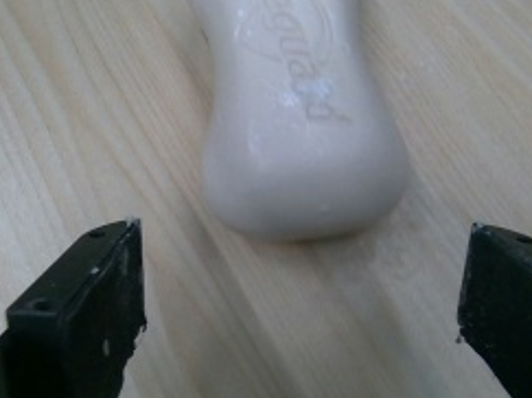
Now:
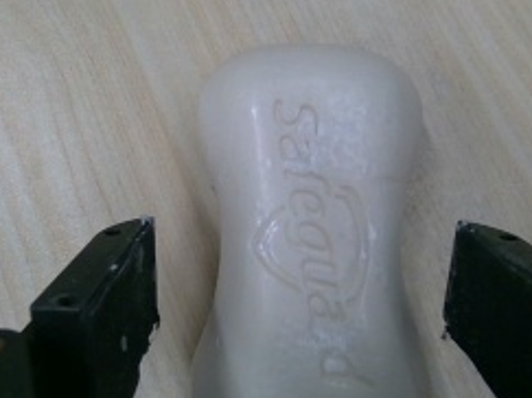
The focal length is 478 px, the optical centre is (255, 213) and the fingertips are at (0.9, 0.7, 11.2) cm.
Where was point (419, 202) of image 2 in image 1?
[377, 51]
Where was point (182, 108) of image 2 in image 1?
[173, 4]
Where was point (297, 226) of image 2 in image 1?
[271, 18]
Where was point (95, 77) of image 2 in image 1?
out of view
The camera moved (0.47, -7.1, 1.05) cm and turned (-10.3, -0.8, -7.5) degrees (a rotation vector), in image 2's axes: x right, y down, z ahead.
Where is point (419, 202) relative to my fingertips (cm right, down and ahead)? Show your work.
Match in image 1: (377, 51)
Lens distortion: small
Corrected for the turn = (377, 51) rotated by (10.3, 0.8, 7.5) degrees = (422, -33)
Disparity in y = -33 − 202 = -235 px
Pixels from centre = -33 − 213 = -246 px
Depth = (focal length × move down − pixels from centre × move ahead) ÷ disparity = (478 × (-7.1) − (-246) × 1.05) ÷ (-235) = (-3393.8 − (-258.3)) ÷ (-235) = -3135.5 ÷ (-235) = 13.3 cm
Right of the camera = (x − centre x) × depth ÷ focal length = (419 − 255) × 13.3 ÷ 478 = 4.6 cm
Down from the camera = (y − centre y) × depth ÷ focal length = (202 − 213) × 13.3 ÷ 478 = -0.3 cm
From the fingertips = (right, down, depth) − fingertips = (4.6, -0.3, 13.3) − (0.9, 0.7, 11.2) = (3.7, -1.0, 2.1) cm
Between the fingers? no
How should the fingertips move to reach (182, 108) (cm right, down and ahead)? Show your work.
Match in image 1: (173, 4)
Lens distortion: small
Corrected for the turn = (173, 4) rotated by (10.3, 0.8, 7.5) degrees = (208, -118)
Disparity in y = -118 − 108 = -226 px
Pixels from centre = -118 − 213 = -331 px
Depth = (focal length × move down − pixels from centre × move ahead) ÷ disparity = (478 × (-7.1) − (-331) × 1.05) ÷ (-226) = (-3393.8 − (-347.55)) ÷ (-226) = -3046.25 ÷ (-226) = 13.5 cm
Right of the camera = (x − centre x) × depth ÷ focal length = (182 − 255) × 13.5 ÷ 478 = -2.1 cm
Down from the camera = (y − centre y) × depth ÷ focal length = (108 − 213) × 13.5 ÷ 478 = -3.0 cm
From the fingertips = (right, down, depth) − fingertips = (-2.1, -3.0, 13.5) − (0.9, 0.7, 11.2) = (-3.0, -3.7, 2.3) cm
Between the fingers? no
